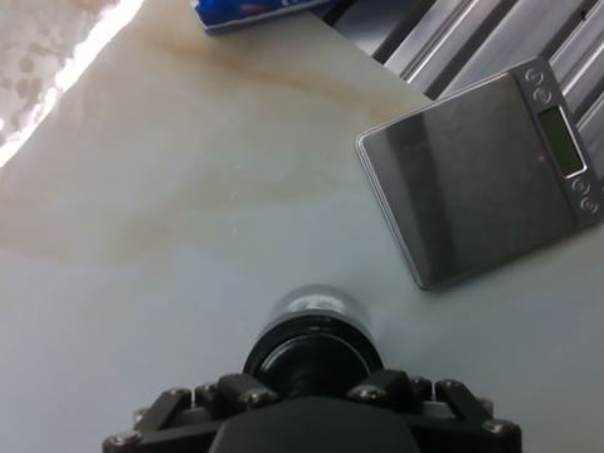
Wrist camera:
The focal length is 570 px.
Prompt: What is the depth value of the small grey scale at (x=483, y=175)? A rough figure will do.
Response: The depth is 34 cm.

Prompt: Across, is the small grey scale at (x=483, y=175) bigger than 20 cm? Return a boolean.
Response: false

